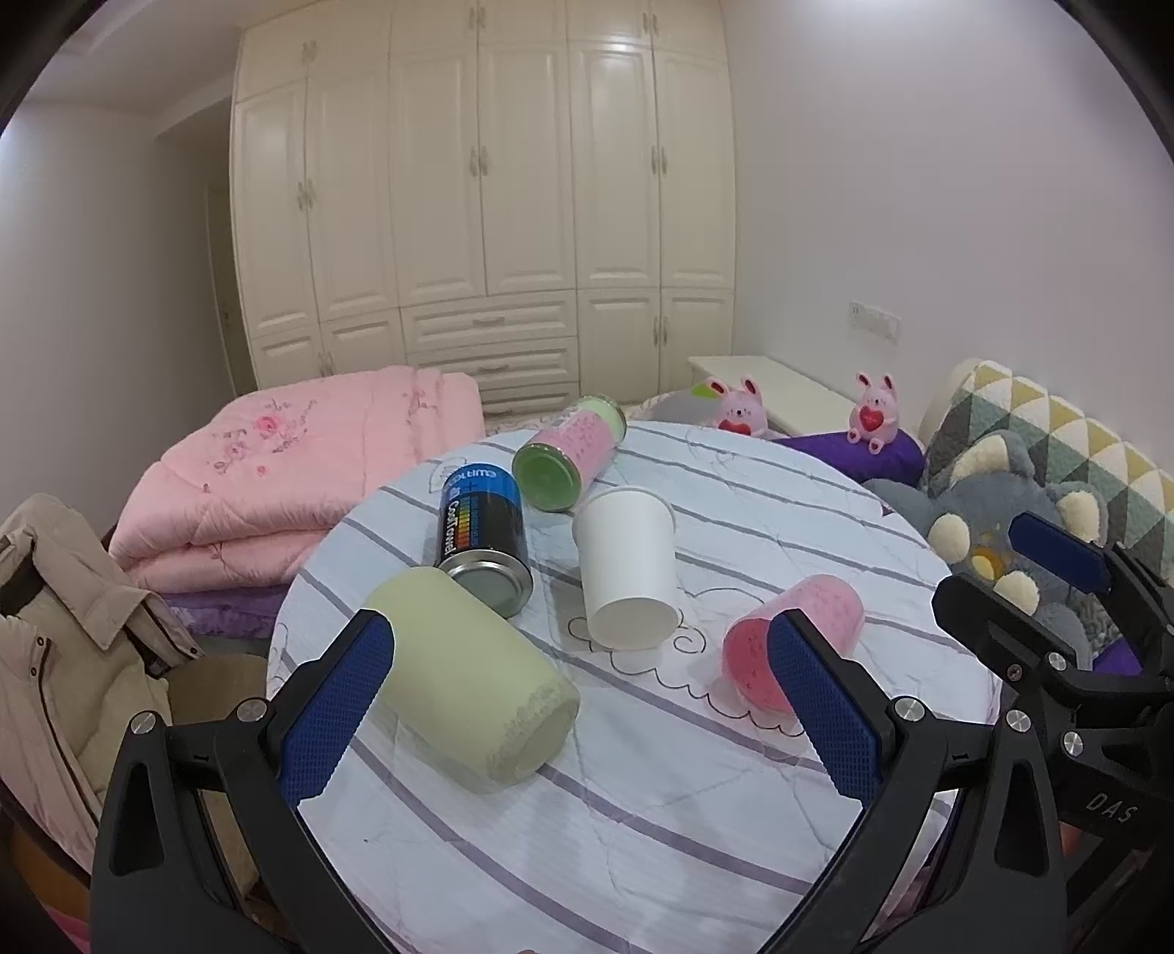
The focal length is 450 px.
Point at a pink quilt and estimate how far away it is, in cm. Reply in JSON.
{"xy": [246, 494], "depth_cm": 72.2}
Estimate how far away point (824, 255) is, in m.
1.31
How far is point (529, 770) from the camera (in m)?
0.18
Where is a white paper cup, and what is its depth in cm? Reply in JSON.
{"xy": [625, 531], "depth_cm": 27.5}
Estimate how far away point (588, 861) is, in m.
0.15
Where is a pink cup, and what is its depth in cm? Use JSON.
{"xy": [829, 601], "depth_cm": 21.4}
